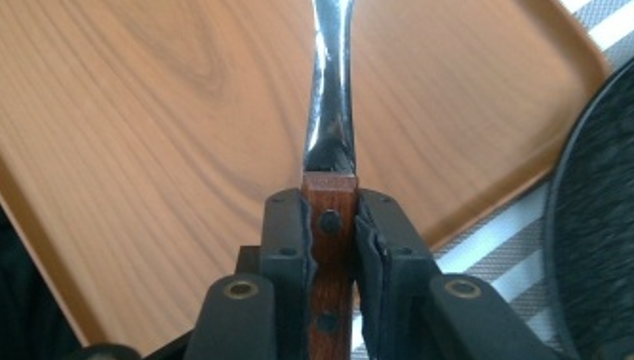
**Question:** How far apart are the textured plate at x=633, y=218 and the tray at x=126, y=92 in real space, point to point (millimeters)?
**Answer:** They're about 241 millimeters apart.

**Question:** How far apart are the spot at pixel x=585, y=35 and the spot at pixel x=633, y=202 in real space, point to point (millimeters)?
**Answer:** They're about 75 millimeters apart.

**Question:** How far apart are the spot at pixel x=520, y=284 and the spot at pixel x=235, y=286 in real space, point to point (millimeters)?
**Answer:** They're about 164 millimeters apart.

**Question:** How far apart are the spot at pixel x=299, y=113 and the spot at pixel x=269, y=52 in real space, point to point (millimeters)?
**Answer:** They're about 35 millimeters apart.

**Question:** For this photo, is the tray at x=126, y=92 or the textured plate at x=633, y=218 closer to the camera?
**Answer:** I'd say the textured plate.

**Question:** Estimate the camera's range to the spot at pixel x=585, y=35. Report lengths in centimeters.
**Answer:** It's roughly 19.0 centimeters from the lens.

